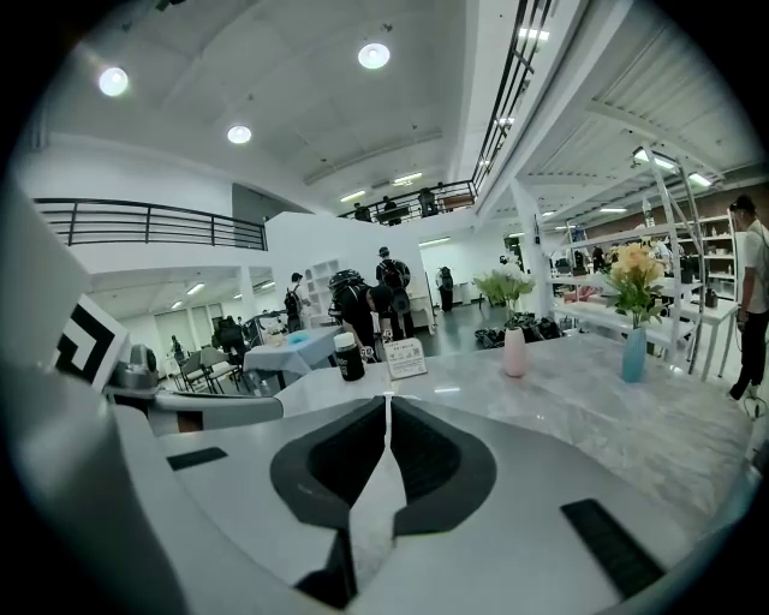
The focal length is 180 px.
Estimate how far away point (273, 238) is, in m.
4.02
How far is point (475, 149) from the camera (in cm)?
358.7
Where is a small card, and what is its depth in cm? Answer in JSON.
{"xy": [405, 358], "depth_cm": 55.6}
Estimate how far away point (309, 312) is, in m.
3.97
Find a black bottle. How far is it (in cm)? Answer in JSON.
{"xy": [350, 358], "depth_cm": 58.5}
